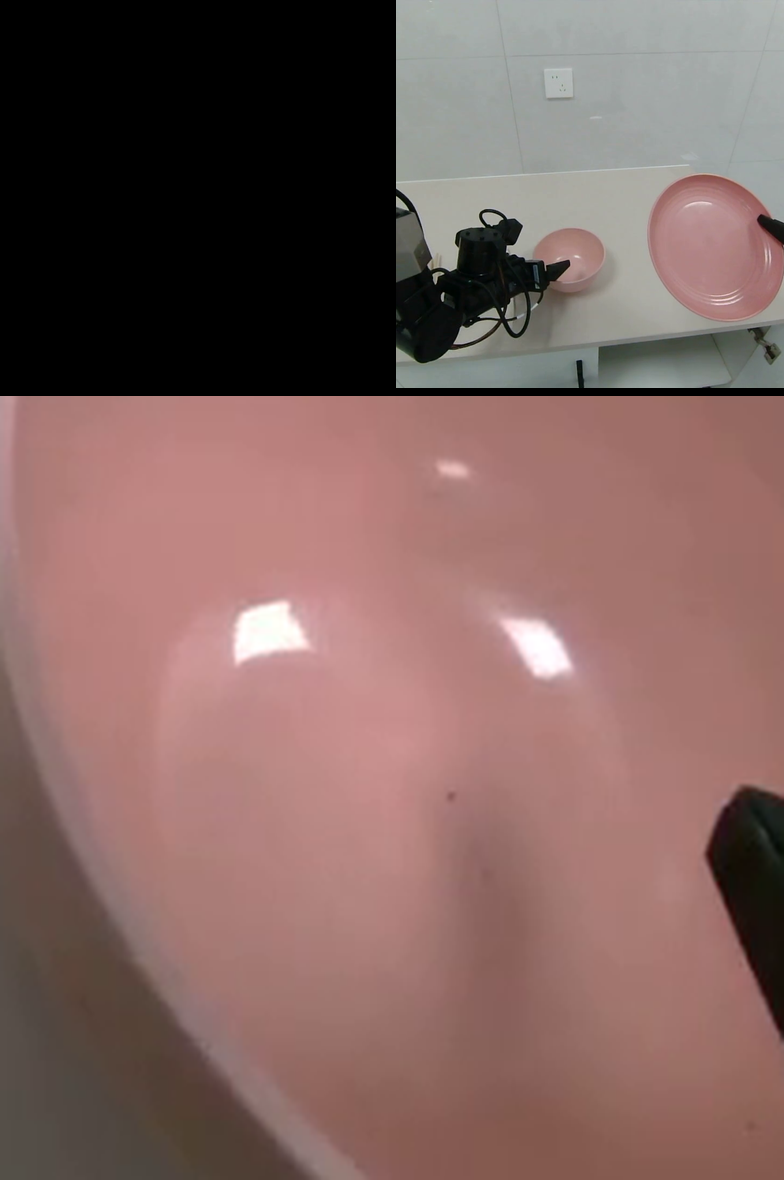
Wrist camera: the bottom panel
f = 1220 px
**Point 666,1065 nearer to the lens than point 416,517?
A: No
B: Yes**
B

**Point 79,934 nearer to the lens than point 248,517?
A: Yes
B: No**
A

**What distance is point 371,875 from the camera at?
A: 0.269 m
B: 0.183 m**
B

